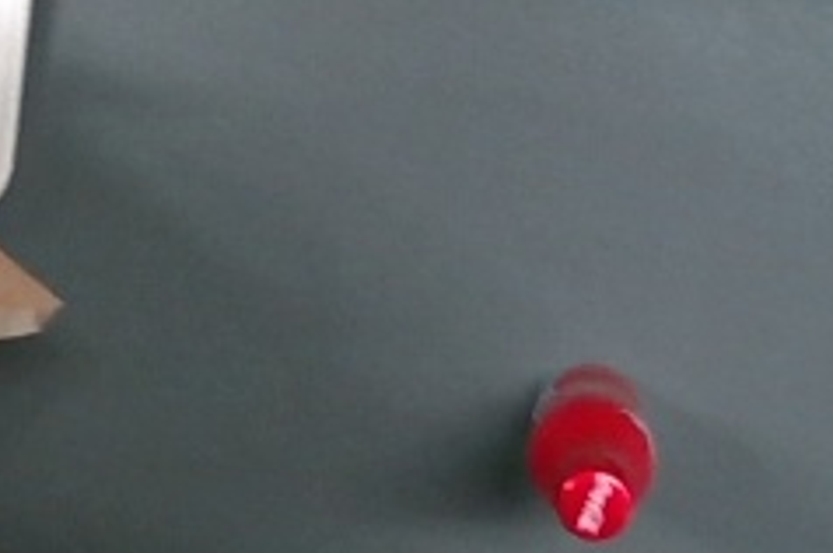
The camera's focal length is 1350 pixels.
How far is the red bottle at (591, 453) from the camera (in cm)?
56.7
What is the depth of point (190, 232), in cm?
67.5
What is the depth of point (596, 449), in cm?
51.2
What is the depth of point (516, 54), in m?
0.663
